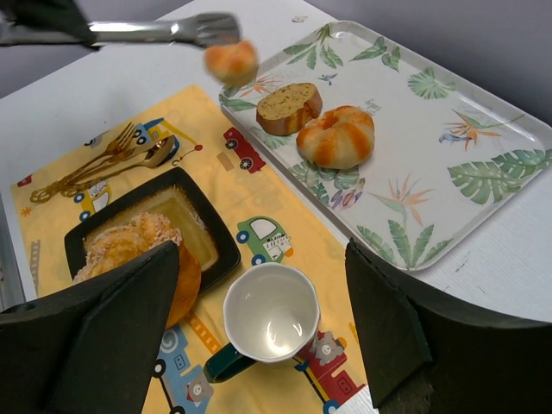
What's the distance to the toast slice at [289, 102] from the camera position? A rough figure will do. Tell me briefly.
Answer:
It's about 53 centimeters away.
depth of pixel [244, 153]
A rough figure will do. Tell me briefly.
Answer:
That's 52 centimeters.
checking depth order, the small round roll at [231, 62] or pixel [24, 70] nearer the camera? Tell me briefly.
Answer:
The small round roll at [231, 62] is closest.
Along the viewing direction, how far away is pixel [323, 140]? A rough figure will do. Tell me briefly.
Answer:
Close to 46 centimeters.
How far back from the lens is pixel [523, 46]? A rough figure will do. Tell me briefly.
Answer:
Depth: 45 centimeters.
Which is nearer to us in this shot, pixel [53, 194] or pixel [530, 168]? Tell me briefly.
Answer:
The closer one is pixel [530, 168].
